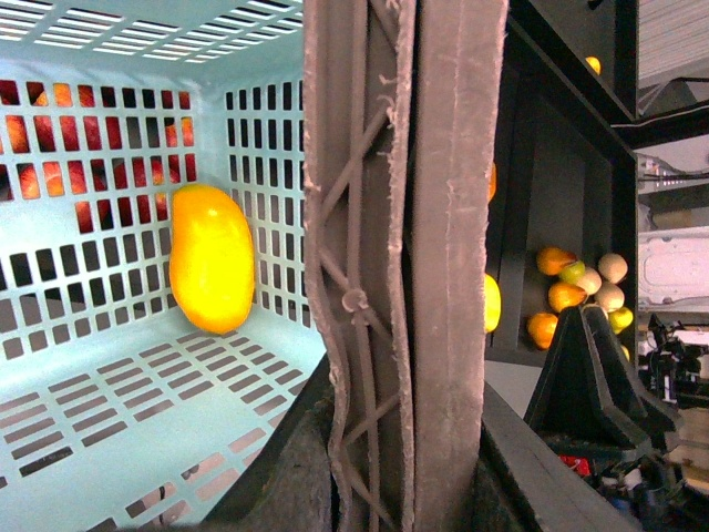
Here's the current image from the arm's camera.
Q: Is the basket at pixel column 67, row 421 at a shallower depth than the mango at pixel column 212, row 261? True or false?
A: true
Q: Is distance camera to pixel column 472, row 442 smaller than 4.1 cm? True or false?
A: false
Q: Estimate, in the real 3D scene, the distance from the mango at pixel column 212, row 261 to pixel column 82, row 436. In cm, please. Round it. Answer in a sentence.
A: Taking depth into account, the mango at pixel column 212, row 261 and pixel column 82, row 436 are 13 cm apart.
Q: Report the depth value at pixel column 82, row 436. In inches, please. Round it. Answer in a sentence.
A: From the viewpoint of this photo, pixel column 82, row 436 is 10 in away.
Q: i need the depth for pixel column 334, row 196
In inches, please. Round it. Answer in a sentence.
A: The estimated depth of pixel column 334, row 196 from the camera is 3 in.
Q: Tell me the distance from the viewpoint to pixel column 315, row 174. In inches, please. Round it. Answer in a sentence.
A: Pixel column 315, row 174 has a depth from the camera of 3 in.
